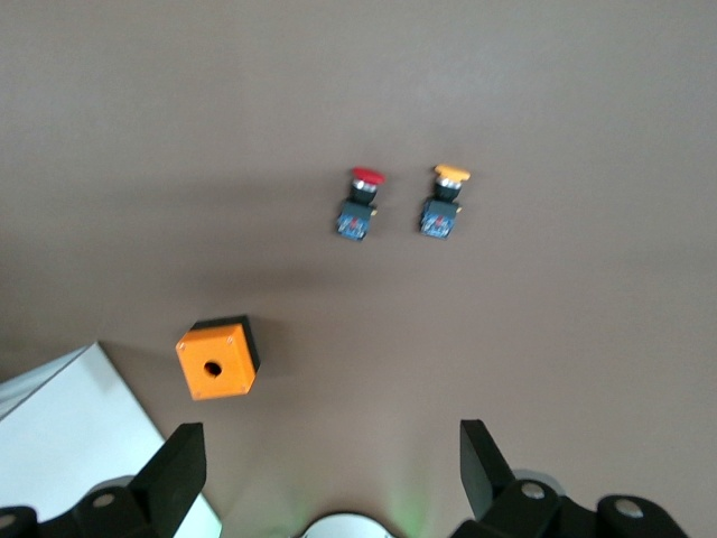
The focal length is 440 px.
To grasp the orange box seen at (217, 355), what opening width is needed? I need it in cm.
9.0 centimeters.
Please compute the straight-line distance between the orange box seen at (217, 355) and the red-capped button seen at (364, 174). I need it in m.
0.272 meters.
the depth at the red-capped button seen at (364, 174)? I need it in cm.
47.8 centimeters.
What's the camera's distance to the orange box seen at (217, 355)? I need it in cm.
51.1 centimeters.
